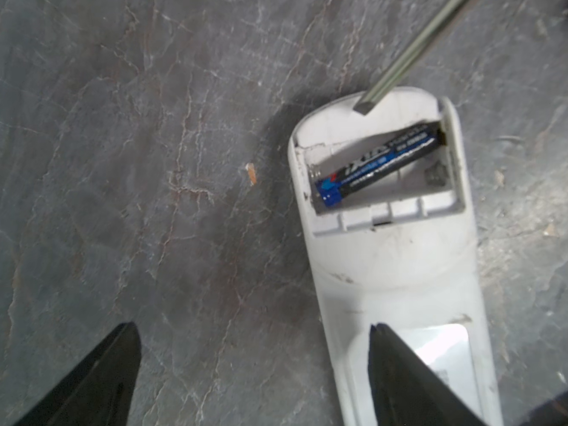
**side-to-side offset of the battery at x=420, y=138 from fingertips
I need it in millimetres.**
right by 58

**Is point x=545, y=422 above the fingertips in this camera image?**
no

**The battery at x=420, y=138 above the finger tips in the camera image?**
yes

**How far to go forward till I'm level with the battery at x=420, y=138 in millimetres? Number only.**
30

